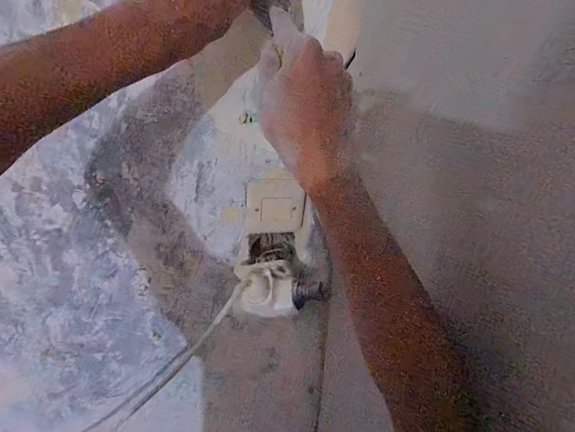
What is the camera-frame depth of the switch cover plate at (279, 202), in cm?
45.5
